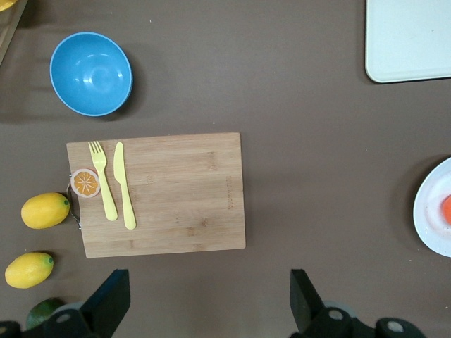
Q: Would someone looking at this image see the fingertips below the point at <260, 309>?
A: No
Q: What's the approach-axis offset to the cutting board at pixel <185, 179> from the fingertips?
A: 0.371 m
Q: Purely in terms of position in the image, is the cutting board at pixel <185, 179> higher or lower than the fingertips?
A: Higher
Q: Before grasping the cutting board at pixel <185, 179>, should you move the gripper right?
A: No
